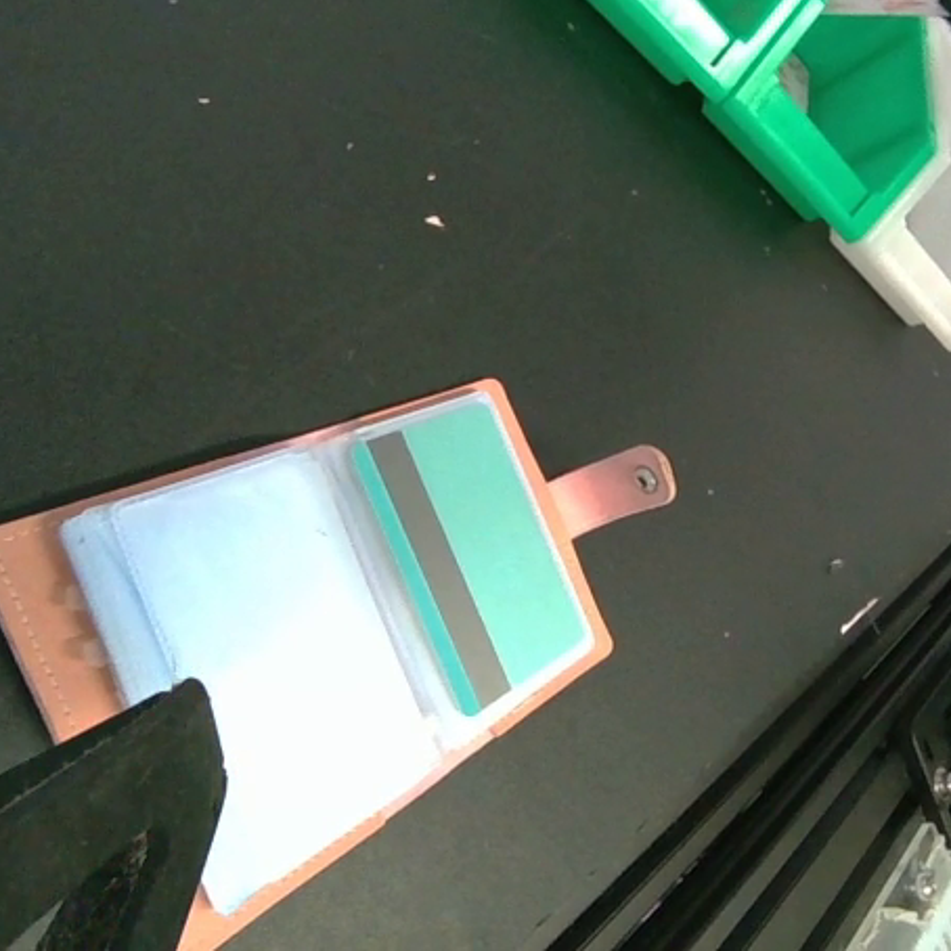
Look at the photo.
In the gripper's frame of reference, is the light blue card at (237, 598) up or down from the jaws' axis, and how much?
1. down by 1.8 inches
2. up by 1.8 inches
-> 1. down by 1.8 inches
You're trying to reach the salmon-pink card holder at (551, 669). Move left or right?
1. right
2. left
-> 2. left
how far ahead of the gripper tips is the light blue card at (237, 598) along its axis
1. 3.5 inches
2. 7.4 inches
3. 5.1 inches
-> 1. 3.5 inches
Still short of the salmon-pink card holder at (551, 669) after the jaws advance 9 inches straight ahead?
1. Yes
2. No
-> 2. No
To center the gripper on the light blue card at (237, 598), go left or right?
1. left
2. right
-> 1. left
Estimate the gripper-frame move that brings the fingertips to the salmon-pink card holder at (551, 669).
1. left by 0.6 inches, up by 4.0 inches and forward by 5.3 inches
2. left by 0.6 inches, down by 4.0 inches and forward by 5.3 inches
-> 2. left by 0.6 inches, down by 4.0 inches and forward by 5.3 inches
